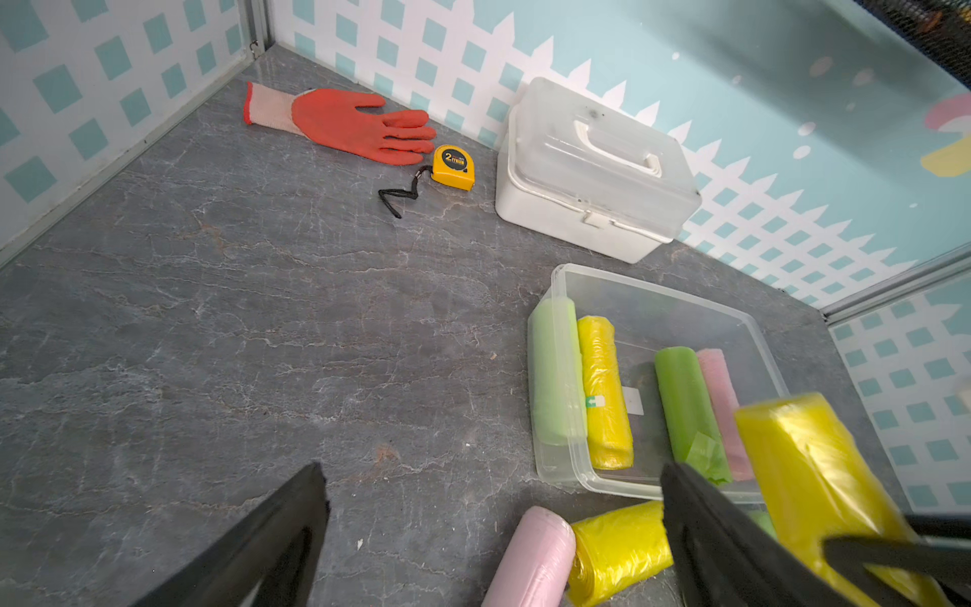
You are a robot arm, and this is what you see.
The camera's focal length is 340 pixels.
- Cropping slivers off the image's upper edge, which object is lost sooner, the bright green roll near (693, 433) or the pink roll near (537, 559)?
- The bright green roll.
- The arm must reach the pink roll near (537, 559), starting from the bright green roll near (693, 433); which direction across the image is that, right or left?
- Left.
- To stop the bright green roll near (693, 433) from being pushed sideways into the pink roll near (537, 559), which side of the bright green roll near (693, 433) should a stopper go on, right or left, as the camera sees it?
- Left.
